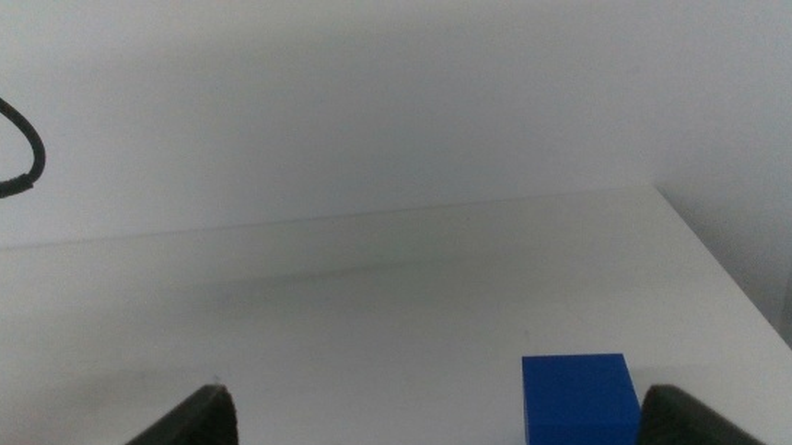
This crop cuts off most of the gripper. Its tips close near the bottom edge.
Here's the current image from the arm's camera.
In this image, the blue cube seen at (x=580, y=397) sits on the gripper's right.
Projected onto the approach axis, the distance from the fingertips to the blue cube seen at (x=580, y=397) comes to 16.0 centimetres.
